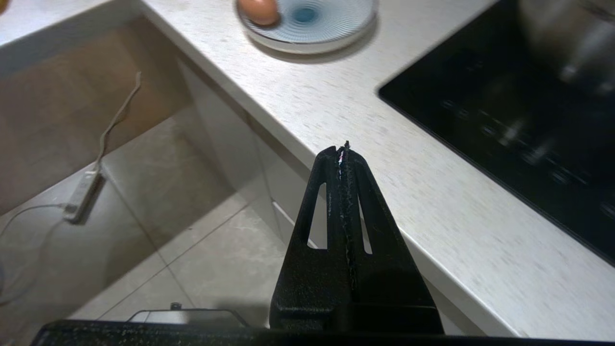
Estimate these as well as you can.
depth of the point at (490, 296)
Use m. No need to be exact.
0.23 meters
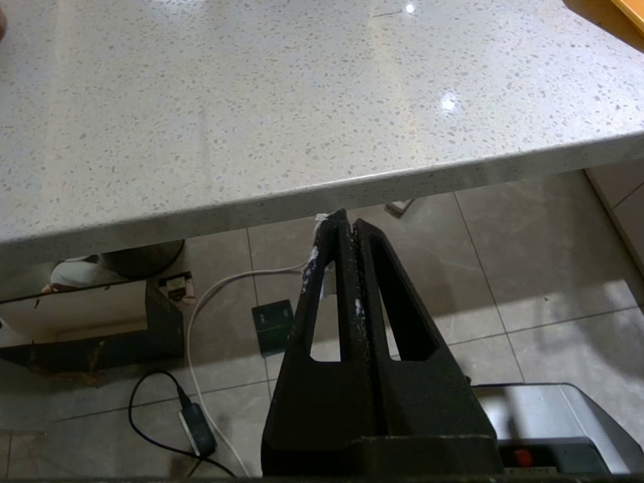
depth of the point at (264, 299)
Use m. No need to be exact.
1.11 meters
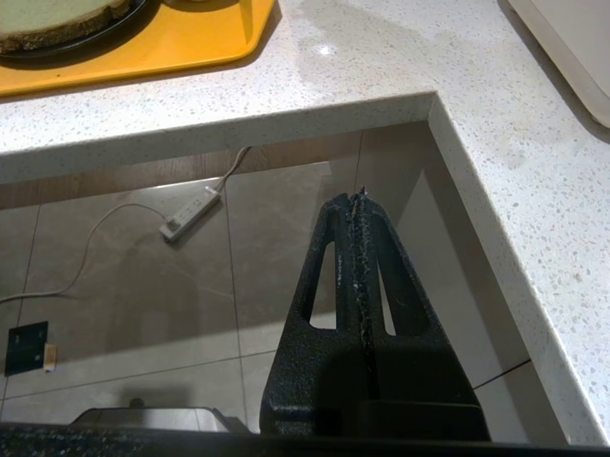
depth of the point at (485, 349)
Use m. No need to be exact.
0.40 meters
